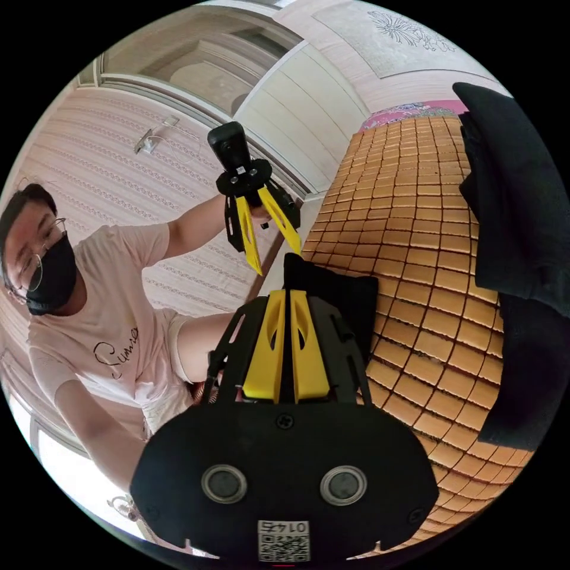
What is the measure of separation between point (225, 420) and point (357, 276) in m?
0.237

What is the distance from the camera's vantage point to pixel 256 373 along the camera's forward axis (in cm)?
6.4

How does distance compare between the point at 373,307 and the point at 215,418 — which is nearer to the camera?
the point at 215,418

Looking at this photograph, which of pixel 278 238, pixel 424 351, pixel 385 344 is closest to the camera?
pixel 424 351

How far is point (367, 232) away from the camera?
24.3 cm

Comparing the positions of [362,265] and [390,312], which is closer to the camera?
[390,312]

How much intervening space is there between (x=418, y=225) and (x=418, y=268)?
6.9 cm

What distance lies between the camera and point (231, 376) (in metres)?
0.062

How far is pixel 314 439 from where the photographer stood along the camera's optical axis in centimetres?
3.8

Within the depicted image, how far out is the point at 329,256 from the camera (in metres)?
0.287

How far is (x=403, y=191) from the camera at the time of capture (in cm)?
20.9

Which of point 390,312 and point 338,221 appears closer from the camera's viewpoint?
point 390,312

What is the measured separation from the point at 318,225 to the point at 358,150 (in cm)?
26.2

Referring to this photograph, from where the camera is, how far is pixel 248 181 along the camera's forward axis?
18.0cm

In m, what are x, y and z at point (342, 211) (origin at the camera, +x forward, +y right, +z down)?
(0.300, 0.112, -0.157)

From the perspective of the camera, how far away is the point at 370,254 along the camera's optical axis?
228 mm

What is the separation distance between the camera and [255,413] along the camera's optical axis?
45mm

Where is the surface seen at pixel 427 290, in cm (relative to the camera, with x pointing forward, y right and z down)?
(15.3, 16.6, 0.0)

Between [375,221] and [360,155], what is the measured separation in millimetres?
240

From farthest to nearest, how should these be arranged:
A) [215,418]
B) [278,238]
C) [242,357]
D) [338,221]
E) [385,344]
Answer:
[278,238] → [338,221] → [385,344] → [242,357] → [215,418]

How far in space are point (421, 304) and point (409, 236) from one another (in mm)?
99

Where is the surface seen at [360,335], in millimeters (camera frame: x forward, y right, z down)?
(192, 93, 57)

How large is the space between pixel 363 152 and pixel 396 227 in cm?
27.3
